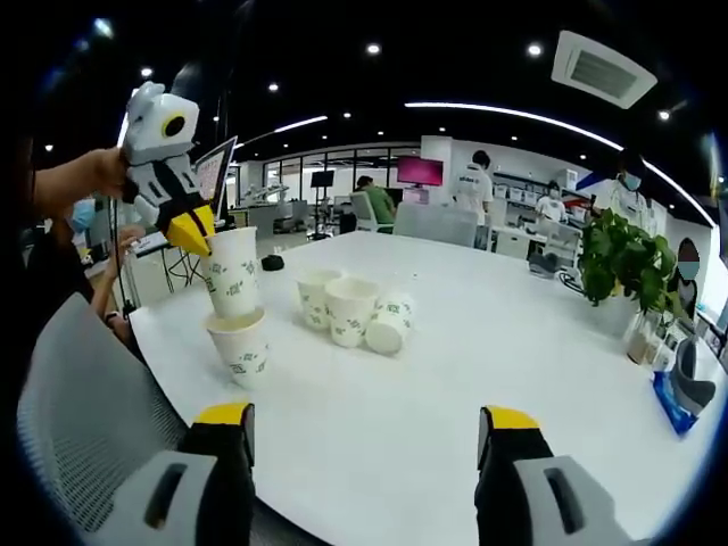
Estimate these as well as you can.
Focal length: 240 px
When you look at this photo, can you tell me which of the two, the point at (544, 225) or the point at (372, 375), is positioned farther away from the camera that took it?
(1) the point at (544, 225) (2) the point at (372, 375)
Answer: 1
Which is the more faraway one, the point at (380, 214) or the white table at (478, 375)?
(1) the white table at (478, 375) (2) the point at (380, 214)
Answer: 2
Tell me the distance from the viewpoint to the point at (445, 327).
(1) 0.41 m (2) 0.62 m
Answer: 1
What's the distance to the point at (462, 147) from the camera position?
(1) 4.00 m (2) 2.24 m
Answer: 1
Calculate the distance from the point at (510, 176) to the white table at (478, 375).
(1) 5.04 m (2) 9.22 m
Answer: 1
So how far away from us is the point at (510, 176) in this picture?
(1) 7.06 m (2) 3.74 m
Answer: 2
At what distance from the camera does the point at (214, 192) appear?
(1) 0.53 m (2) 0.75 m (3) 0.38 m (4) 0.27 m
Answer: 1
